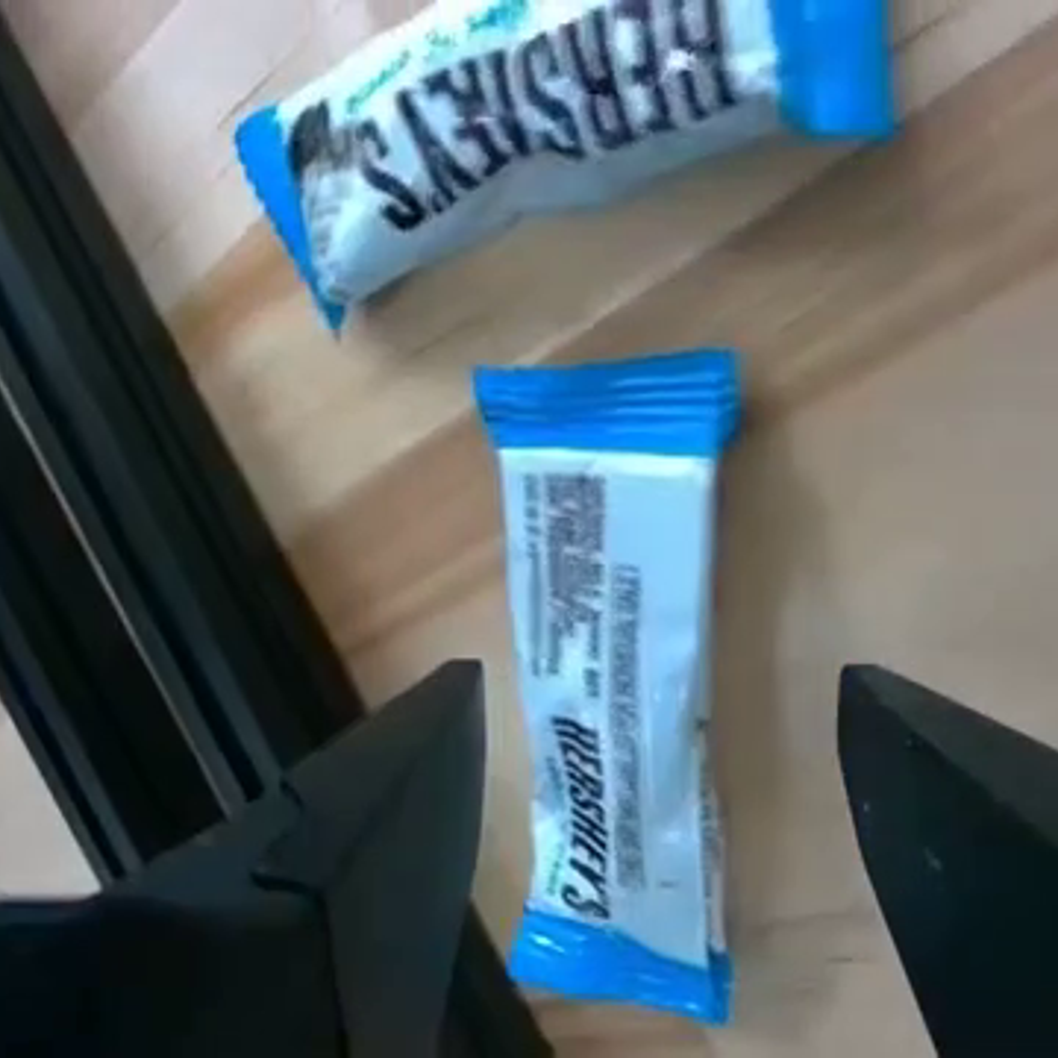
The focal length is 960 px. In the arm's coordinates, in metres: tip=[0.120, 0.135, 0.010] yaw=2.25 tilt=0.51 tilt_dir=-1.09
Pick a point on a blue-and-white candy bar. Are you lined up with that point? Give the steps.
Blue-and-white candy bar: pixel (615, 662)
Going straight down, the gripper lands at: (712, 663)
Error right in the picture ~ -0.013 m
Error up in the picture ~ -0.001 m
Picture right, in the arm's axes = (cos(yaw), sin(yaw)) = (cos(2.25), sin(2.25)) = (-0.628, 0.778)
Picture up, in the arm's axes = (-sin(yaw), cos(yaw)) = (-0.778, -0.628)
Move = error right * picture right + error up * picture up = -0.013 * (-0.628, 0.778) + (-0.001) * (-0.778, -0.628) = (0.009, -0.009) m
New position = tip + move = (0.120, 0.135) + (0.009, -0.009) = (0.129, 0.126) m
Length of the move = sqrt(0.009**2 + (-0.009)**2) = 0.013 m
Lined up (within 0.02 m)? 0.013 < 0.02, so yes
